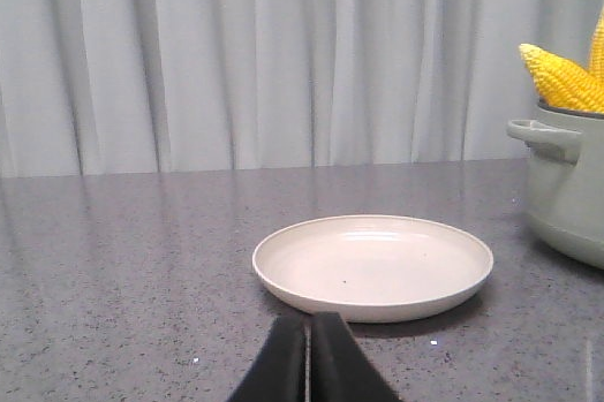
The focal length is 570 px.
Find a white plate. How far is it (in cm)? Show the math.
Location: (365, 267)
Opposite edges: (254, 268), (490, 268)
Size in pixels = 490 − 254 = 236 px
Actual size ≈ 18.8 cm
Depth = focal length × actual size / size in pixels = 570 × 18.8 / 236 = 45.4 cm
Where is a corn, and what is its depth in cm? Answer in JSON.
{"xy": [565, 84], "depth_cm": 50.7}
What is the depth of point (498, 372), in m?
0.355
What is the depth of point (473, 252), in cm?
48.7
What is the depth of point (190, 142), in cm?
91.1
